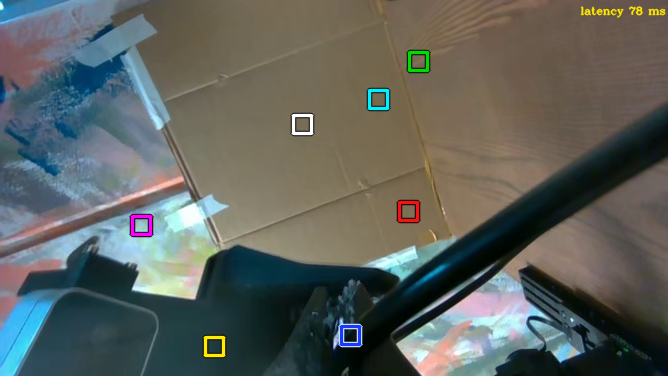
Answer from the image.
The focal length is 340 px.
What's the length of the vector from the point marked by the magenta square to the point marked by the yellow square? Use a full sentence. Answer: The distance from the point marked by the magenta square to the point marked by the yellow square is 860 mm.
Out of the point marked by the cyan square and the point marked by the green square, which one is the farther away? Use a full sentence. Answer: Of the two, the point marked by the cyan square and the point marked by the green square, the farther is the point marked by the cyan square.
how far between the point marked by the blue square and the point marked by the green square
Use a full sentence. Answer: In the real scene, the point marked by the blue square and the point marked by the green square are separated by 732 mm, point to point.
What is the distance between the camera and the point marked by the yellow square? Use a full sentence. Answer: The photo places the point marked by the yellow square at a depth of 143 mm.
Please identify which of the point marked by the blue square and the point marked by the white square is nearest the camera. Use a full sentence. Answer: The nearer to the camera, of the point marked by the blue square and the point marked by the white square, is the point marked by the blue square.
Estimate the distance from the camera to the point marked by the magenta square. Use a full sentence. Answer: From the viewpoint of this photo, the point marked by the magenta square is 878 mm away.
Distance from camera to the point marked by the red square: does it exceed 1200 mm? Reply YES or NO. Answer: NO
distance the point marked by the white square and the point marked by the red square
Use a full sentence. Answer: As the crow flies, the point marked by the white square to the point marked by the red square is 365 mm.
